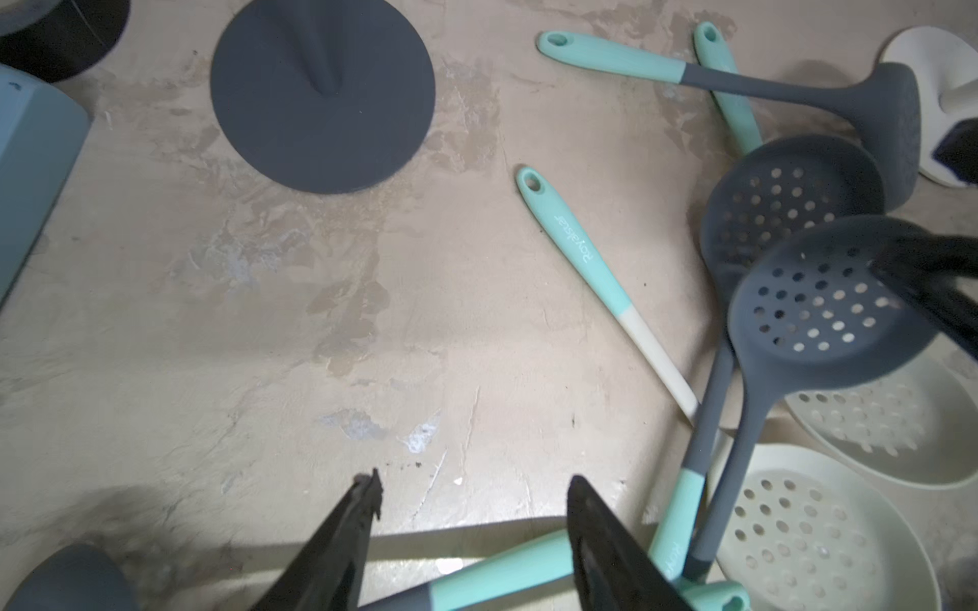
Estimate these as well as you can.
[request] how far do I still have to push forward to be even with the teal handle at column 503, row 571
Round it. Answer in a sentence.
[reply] The forward offset of the teal handle at column 503, row 571 from the gripper's fingertips along the gripper's pointing direction is 4 centimeters.
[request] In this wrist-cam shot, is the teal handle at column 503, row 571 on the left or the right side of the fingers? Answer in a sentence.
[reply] With respect to the fingers, the teal handle at column 503, row 571 is located on the right.
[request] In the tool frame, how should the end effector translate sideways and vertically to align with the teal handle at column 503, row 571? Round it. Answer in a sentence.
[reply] The sideways and vertical offset from the gripper's axis to the teal handle at column 503, row 571 is 2 centimeters right and 12 centimeters down.
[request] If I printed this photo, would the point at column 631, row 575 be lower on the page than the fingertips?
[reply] Yes.
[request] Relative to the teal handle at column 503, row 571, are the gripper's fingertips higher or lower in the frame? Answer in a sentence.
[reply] The gripper's fingertips are higher in the frame.
